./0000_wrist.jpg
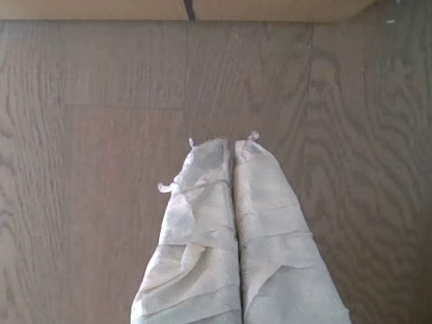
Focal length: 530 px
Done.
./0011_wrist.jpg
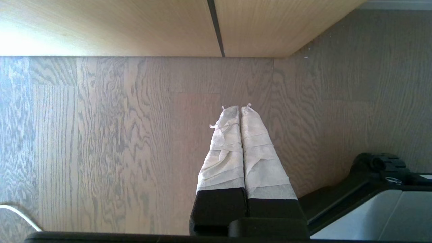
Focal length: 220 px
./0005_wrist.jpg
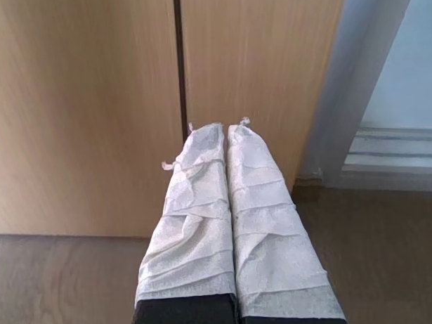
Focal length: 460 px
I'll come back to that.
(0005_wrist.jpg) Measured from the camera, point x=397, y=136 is 90.5 centimetres away.
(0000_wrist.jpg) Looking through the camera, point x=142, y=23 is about 56.2 centimetres away.
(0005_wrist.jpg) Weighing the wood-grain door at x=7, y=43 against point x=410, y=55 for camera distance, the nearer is the wood-grain door at x=7, y=43.
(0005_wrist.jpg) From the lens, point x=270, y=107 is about 54.5 centimetres away.
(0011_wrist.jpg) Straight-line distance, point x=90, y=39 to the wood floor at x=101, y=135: 29.5 centimetres.
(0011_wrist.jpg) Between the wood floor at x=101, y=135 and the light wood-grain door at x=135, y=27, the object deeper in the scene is the wood floor.
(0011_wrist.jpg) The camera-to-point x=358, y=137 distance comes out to 55.9 centimetres.
